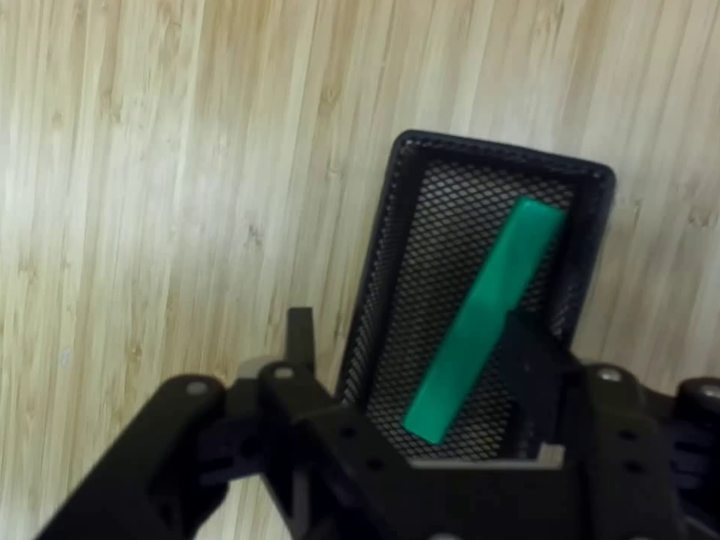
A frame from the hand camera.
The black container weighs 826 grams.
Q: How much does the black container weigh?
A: The black container weighs 826 grams.
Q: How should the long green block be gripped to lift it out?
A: Grip it across its narrow width near the middle and lift it straight up.
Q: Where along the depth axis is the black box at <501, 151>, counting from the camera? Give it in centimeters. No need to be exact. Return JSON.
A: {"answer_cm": 20}
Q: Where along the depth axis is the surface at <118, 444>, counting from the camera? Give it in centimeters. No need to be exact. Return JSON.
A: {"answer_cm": 10}
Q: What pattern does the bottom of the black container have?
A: It has a mesh pattern of small diamond-shaped openings.
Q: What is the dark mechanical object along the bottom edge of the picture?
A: It is a black gripper.
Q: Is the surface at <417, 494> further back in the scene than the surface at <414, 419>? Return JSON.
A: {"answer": false}
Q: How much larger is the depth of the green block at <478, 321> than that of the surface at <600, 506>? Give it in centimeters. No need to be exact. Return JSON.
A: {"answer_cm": 11}
